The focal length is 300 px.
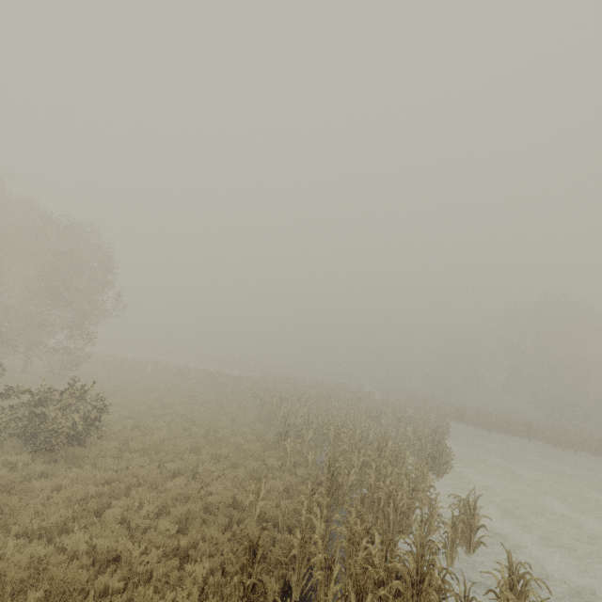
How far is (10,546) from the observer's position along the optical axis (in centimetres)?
595

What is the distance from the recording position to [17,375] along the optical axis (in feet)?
67.9

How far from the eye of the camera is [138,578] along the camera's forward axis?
5695 mm

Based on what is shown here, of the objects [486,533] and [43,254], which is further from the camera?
[43,254]

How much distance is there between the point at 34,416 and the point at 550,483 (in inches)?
1009

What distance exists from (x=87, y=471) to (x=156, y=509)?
299cm

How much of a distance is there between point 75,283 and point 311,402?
19680 mm

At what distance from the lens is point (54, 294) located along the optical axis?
19453 mm

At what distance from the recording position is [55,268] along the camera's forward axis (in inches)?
817

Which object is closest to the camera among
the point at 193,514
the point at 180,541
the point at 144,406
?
the point at 180,541

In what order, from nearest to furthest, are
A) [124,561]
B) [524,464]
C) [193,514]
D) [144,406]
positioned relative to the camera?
1. [124,561]
2. [193,514]
3. [144,406]
4. [524,464]

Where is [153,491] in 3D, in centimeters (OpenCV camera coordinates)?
(-416, 538, 851)

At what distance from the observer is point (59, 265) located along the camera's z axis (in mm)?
20594

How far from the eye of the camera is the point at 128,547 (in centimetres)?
603

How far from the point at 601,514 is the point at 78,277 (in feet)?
108

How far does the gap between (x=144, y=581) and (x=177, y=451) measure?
6.19 meters

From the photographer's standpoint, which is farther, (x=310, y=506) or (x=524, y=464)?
(x=524, y=464)

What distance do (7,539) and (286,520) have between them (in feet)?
20.0

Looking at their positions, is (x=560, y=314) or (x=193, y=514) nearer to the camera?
(x=193, y=514)
